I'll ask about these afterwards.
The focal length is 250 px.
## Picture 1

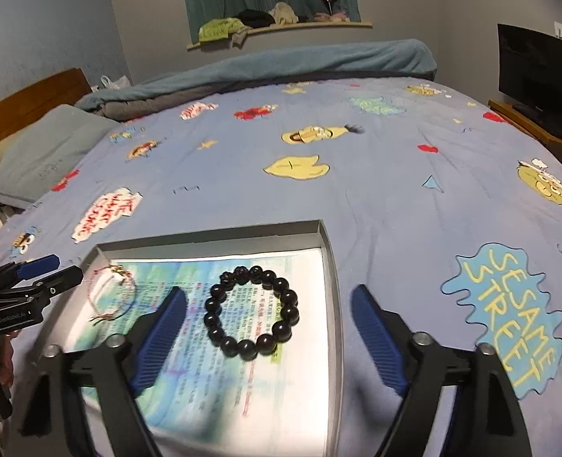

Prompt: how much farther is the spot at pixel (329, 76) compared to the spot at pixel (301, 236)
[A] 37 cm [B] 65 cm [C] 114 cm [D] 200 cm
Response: [B] 65 cm

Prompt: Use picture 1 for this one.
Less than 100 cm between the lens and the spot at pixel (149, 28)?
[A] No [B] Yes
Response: [A] No

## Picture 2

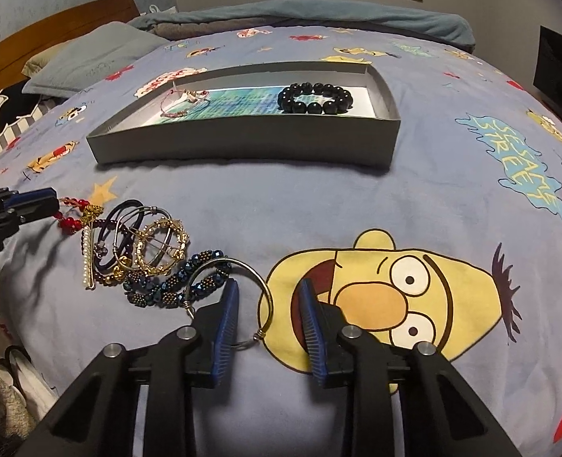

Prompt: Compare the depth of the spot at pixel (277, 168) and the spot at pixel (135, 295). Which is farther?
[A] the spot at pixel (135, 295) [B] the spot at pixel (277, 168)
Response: [B] the spot at pixel (277, 168)

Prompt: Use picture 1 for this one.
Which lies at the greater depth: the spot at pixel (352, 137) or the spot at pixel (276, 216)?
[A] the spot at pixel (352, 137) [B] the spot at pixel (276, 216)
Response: [A] the spot at pixel (352, 137)

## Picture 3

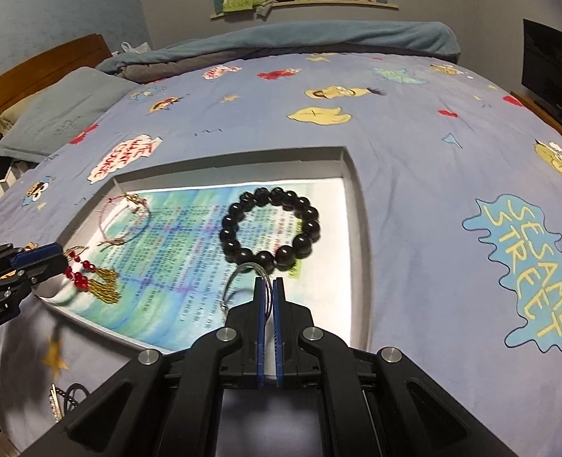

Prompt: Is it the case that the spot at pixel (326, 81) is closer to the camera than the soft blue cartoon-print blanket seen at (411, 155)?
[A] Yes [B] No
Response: [B] No

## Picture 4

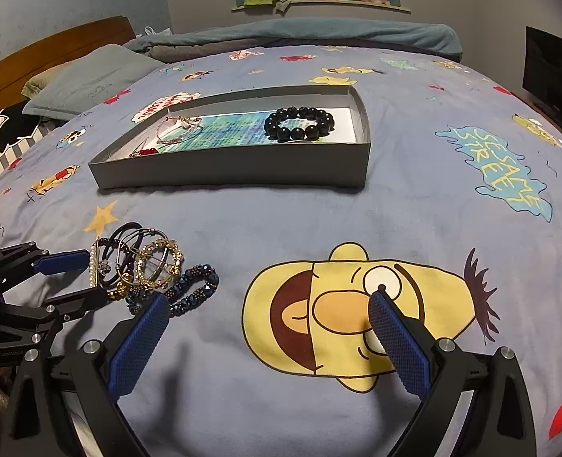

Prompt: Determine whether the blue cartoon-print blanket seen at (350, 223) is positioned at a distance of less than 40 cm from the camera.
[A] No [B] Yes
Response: [B] Yes

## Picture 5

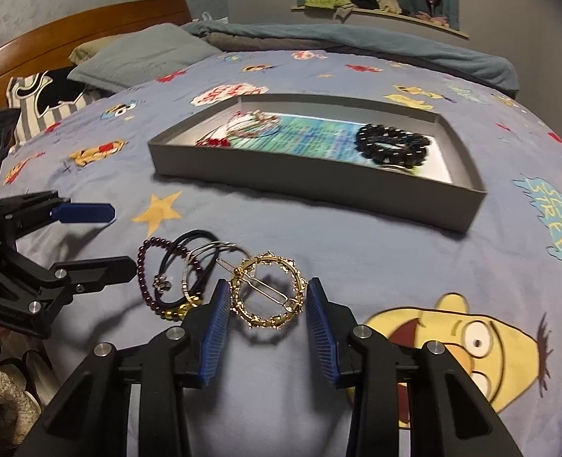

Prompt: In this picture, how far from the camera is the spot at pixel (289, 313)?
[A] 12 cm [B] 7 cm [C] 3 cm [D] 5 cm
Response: [A] 12 cm

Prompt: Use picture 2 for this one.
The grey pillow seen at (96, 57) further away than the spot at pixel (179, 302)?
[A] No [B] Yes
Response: [B] Yes

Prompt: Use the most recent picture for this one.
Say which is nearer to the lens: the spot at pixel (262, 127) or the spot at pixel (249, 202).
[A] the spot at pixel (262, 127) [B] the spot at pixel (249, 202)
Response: [B] the spot at pixel (249, 202)

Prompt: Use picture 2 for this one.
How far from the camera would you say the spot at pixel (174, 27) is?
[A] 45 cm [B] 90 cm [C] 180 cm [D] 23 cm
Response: [B] 90 cm

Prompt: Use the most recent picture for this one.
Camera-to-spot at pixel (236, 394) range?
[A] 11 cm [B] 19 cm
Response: [A] 11 cm

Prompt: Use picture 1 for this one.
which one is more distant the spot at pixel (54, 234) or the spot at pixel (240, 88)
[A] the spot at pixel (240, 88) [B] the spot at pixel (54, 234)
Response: [A] the spot at pixel (240, 88)

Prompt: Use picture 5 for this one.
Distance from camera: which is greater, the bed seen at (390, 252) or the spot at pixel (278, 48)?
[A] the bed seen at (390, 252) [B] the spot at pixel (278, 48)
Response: [B] the spot at pixel (278, 48)

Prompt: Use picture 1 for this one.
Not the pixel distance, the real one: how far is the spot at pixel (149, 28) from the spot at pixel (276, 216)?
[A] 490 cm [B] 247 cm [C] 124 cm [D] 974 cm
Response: [B] 247 cm

